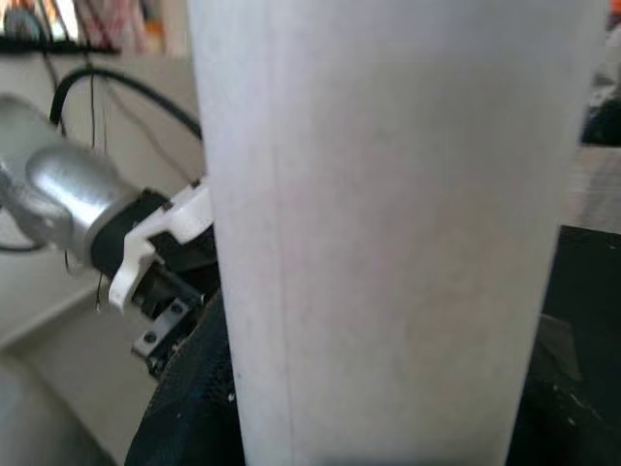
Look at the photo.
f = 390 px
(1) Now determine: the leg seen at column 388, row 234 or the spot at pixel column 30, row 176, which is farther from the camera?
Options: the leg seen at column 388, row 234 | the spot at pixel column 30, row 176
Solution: the spot at pixel column 30, row 176
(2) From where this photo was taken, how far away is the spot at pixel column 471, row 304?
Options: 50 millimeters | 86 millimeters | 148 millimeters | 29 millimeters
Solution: 50 millimeters
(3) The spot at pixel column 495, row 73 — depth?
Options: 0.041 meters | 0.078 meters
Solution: 0.041 meters
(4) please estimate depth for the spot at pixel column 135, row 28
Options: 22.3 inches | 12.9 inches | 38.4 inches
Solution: 38.4 inches
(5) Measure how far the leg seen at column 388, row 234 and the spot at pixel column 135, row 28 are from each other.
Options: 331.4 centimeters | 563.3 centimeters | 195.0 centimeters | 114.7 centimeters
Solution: 114.7 centimeters
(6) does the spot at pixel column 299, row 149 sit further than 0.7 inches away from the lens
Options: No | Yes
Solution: Yes
